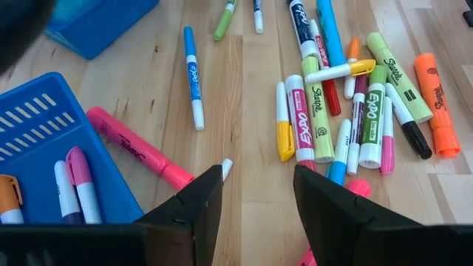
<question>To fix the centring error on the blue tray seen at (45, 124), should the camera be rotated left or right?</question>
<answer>left</answer>
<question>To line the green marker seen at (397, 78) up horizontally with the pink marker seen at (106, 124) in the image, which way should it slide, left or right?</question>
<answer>left</answer>
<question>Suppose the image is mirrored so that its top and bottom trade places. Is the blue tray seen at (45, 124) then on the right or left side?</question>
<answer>left</answer>
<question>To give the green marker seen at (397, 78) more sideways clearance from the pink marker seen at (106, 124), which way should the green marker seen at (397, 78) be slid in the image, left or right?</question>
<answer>right</answer>
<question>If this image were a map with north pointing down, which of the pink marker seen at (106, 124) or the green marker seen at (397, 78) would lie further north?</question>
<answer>the pink marker</answer>
